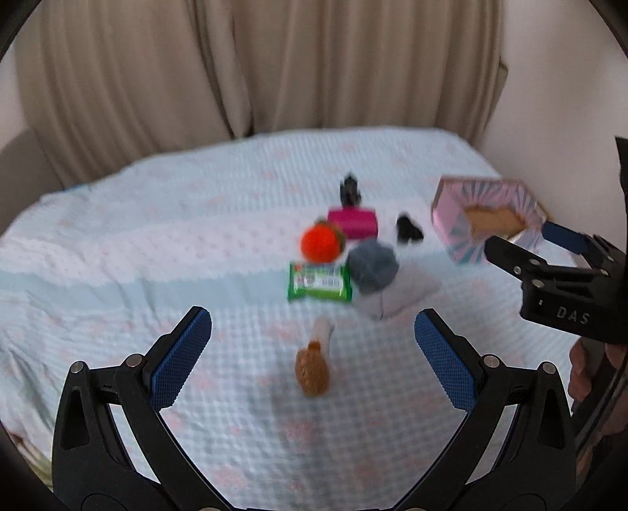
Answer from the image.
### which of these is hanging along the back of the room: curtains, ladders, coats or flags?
curtains

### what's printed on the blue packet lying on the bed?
the packet is green, not blue

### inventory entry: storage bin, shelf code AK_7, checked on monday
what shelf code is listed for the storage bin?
the storage bin's shelf code is AK_7.

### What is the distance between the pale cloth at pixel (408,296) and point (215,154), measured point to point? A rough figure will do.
Best guess: 74cm.

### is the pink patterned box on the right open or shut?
it's open at the top.

